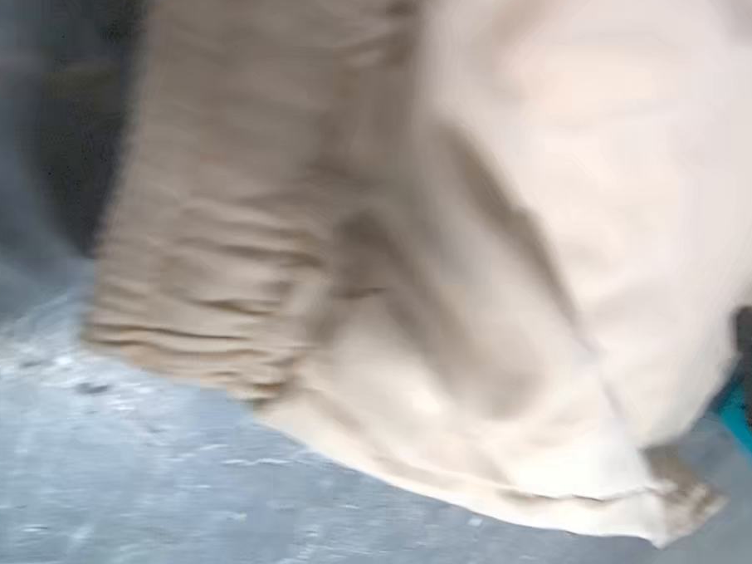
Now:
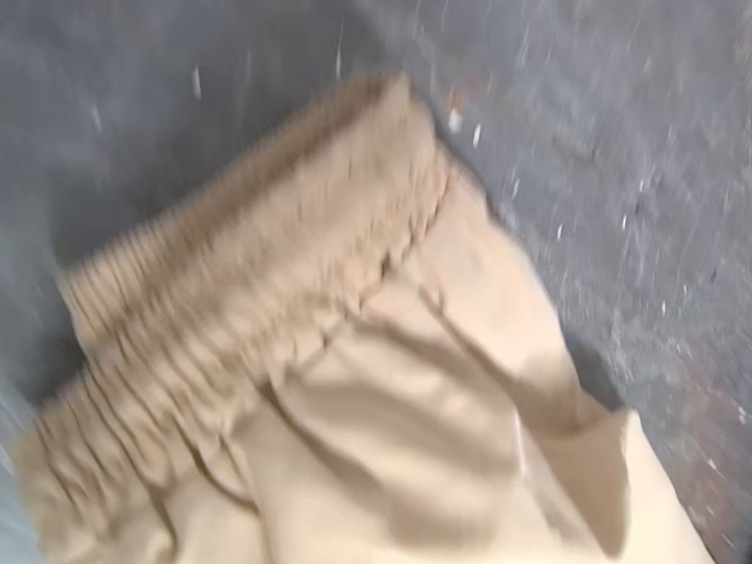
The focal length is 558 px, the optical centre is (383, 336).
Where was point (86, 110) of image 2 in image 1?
out of view
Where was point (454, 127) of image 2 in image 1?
out of view
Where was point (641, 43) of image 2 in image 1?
out of view
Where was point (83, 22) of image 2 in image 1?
out of view
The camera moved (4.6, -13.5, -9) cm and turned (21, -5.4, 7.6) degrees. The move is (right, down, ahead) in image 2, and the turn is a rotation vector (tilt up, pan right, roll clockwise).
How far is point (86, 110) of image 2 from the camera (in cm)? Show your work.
Same point in image 1: out of view, so can't triangulate
Depth by eye ≈ 16.0 cm
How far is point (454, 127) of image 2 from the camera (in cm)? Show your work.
Same point in image 1: out of view, so can't triangulate
Depth by eye ≈ 23.7 cm
